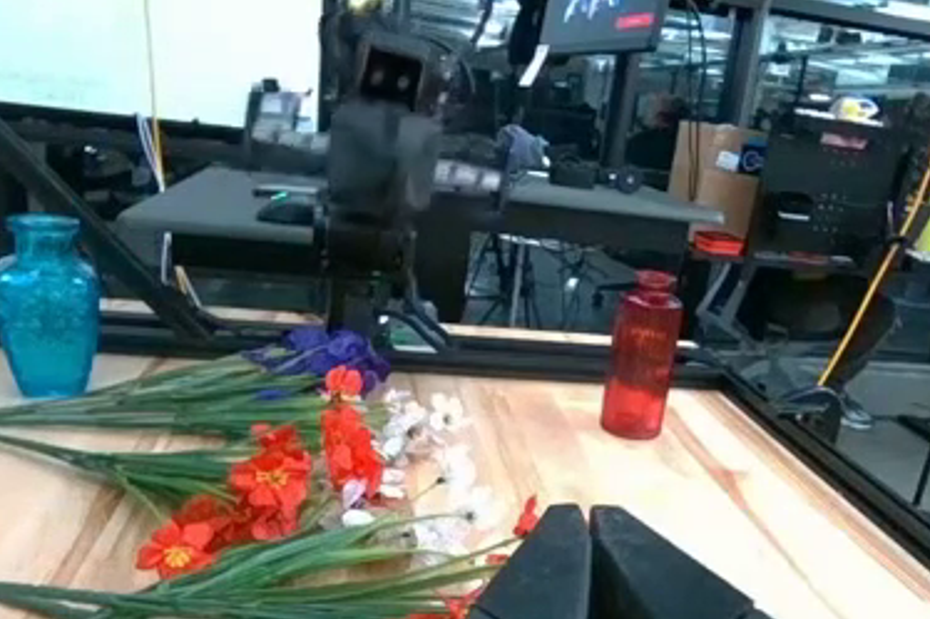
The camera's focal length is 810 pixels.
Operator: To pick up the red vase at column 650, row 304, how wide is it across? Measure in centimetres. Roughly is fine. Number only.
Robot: 5
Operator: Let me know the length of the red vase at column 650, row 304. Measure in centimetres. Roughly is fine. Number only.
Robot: 13
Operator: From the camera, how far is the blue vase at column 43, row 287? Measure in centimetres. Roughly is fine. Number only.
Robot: 56
